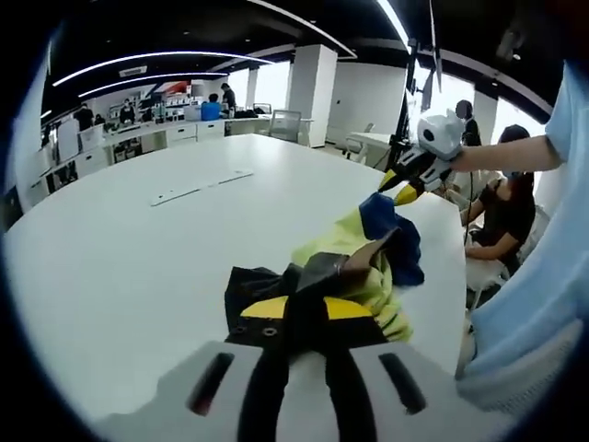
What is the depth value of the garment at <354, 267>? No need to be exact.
It's about 14 cm away.

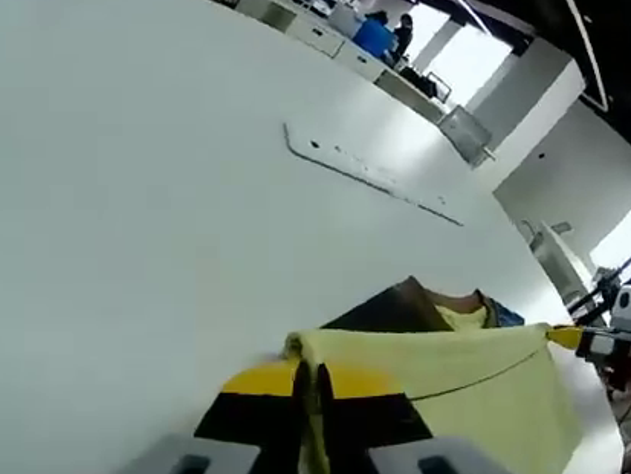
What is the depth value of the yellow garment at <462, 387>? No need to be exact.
It's about 18 cm away.

